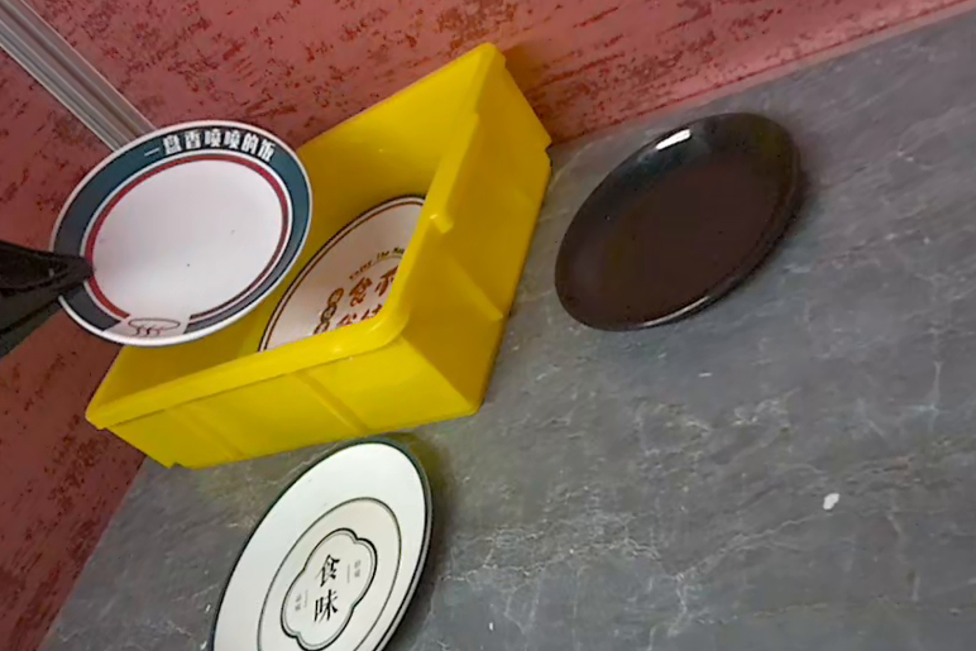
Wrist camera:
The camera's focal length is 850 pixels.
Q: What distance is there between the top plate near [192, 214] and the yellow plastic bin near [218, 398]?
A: The distance from the top plate near [192, 214] to the yellow plastic bin near [218, 398] is 12.3 centimeters.
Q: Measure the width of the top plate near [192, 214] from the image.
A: To fit around the top plate near [192, 214], the fingers should spread 15.8 centimeters.
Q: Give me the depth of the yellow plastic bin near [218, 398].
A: The yellow plastic bin near [218, 398] lies at roughly 60.5 centimeters from the camera.
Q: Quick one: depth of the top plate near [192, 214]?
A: The z-distance from the camera to the top plate near [192, 214] is 60.1 centimeters.
